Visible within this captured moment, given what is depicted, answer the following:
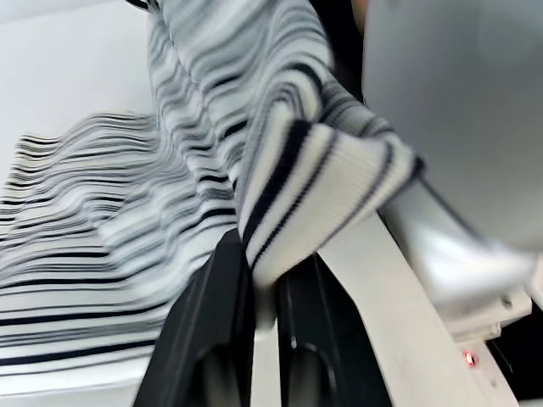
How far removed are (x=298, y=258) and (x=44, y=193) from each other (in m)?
0.242

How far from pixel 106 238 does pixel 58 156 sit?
0.126m

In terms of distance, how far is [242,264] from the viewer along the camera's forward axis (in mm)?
63

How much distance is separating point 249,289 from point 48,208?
0.711ft

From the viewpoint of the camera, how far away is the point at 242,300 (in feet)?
0.185

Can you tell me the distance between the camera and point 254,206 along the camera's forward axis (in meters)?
0.061

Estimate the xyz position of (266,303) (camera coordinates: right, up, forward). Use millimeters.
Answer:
(-2, -22, 65)

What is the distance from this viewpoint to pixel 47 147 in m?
0.246

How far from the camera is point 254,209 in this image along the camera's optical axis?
6.2cm

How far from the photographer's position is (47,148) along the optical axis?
0.802 feet

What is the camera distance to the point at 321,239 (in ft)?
0.202

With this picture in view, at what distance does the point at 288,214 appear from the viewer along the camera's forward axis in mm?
59

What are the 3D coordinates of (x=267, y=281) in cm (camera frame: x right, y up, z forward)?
(-0.1, -1.6, 6.3)

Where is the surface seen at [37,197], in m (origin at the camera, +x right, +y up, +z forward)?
(-0.189, 0.015, 0.206)

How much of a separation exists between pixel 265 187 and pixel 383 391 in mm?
49

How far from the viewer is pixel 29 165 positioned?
23.5 centimetres

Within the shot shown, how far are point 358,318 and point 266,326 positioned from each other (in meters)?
0.023

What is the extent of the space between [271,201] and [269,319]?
0.031m
